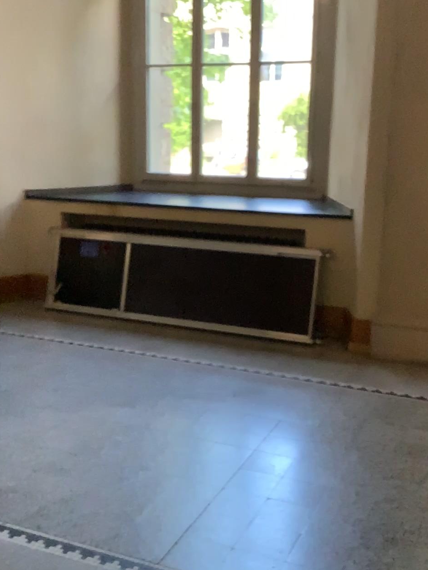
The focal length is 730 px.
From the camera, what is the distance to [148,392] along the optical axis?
415 centimetres

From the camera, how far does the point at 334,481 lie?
10.4 feet

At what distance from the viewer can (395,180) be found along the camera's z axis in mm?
4624

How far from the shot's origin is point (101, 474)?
10.4 feet

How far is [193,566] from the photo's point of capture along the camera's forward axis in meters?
2.54

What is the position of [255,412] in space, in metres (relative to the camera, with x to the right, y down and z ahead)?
(0.22, 0.68, 3.88)

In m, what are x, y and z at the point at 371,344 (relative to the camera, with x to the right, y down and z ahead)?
(1.05, 0.40, 4.88)

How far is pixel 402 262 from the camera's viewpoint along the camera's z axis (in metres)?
4.68

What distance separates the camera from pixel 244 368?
4.58m

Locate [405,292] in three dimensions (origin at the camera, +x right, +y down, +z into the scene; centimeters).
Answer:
(123, 5, 471)

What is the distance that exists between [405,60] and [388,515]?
110 inches

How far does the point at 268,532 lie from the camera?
2756 mm

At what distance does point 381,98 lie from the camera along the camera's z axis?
182 inches
